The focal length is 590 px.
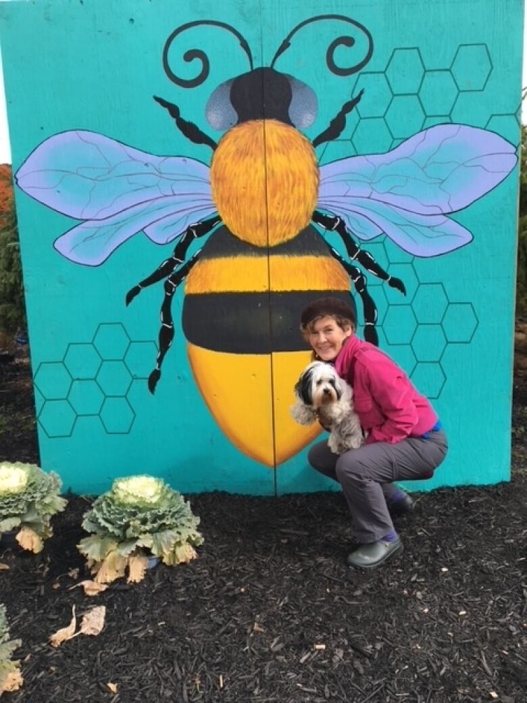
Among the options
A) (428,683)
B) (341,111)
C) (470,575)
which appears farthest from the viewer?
(341,111)

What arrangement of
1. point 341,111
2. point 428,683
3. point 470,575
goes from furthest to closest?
1. point 341,111
2. point 470,575
3. point 428,683

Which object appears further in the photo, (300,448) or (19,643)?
(300,448)

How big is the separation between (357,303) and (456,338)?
61 centimetres

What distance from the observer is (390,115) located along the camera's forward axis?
321 cm

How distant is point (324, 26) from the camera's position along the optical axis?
3143 millimetres

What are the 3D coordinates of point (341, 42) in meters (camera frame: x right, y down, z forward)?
(0.41, -1.64, 3.16)

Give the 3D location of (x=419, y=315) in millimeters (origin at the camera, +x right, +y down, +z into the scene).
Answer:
(886, -206, 3379)

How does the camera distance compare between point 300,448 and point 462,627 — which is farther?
point 300,448

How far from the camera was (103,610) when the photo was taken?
8.14ft

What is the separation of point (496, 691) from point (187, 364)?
2169mm

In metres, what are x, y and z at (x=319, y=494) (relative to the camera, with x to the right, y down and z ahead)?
(0.34, 0.86, 3.57)

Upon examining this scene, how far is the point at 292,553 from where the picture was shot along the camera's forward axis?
115 inches

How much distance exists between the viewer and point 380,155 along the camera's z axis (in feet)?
10.6

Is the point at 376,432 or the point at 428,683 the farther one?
the point at 376,432

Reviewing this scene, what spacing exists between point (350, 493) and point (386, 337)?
40.0 inches

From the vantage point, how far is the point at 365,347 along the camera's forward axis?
2.76m

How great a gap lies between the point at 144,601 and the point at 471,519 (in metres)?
1.76

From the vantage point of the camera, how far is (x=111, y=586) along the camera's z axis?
8.67 feet

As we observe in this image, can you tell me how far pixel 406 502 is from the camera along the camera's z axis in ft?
10.6

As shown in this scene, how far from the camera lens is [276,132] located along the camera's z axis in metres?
3.21

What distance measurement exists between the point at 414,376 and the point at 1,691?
97.7 inches

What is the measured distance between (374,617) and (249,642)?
1.72ft
